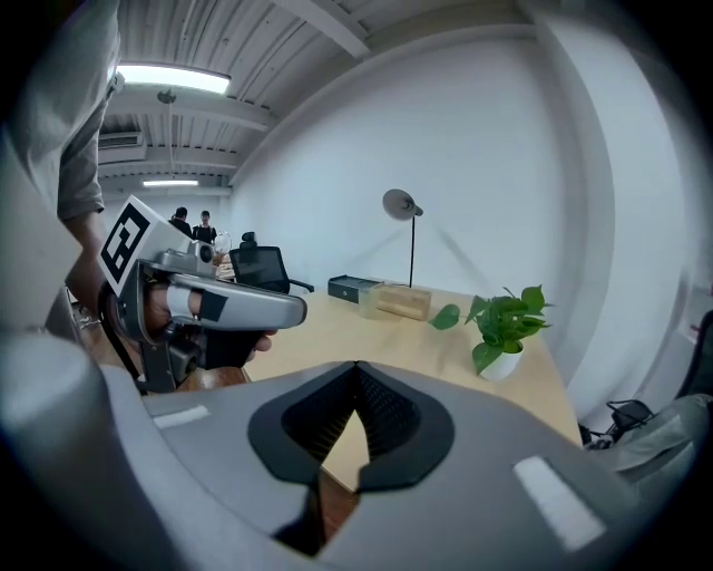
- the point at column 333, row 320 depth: 56 centimeters
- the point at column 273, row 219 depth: 206 centimeters
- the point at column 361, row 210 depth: 119 centimeters
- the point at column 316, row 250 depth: 158 centimeters
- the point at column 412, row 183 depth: 92 centimeters
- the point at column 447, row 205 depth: 83 centimeters
